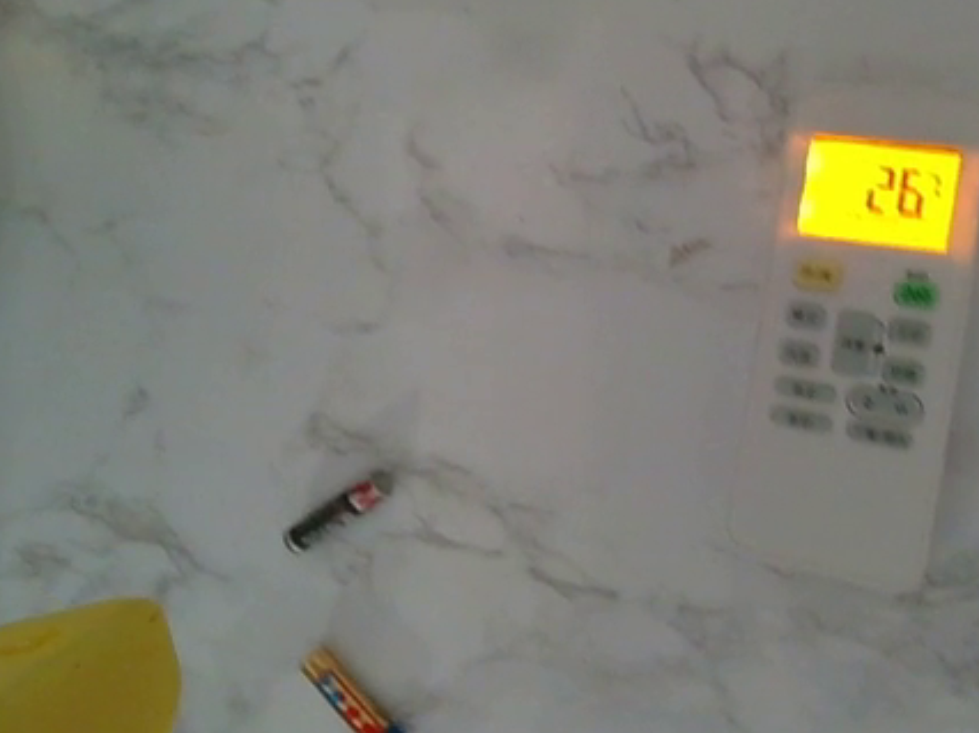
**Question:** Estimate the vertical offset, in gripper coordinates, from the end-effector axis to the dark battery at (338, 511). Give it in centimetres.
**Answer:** The gripper should go 11.7 centimetres down.

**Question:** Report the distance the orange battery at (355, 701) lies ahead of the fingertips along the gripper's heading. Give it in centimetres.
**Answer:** Around 14.2 centimetres forward.

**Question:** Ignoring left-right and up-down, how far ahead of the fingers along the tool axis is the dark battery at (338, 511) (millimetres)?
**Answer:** Still 172 millimetres.

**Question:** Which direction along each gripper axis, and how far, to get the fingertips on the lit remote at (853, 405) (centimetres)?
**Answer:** You'd move 6.5 centimetres to the right, 6.0 centimetres down and 14.7 centimetres forward.

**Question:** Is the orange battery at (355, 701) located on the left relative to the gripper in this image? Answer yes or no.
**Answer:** Yes

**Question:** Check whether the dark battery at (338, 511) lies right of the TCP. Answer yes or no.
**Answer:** No

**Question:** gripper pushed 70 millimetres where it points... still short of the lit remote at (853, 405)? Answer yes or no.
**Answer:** Yes

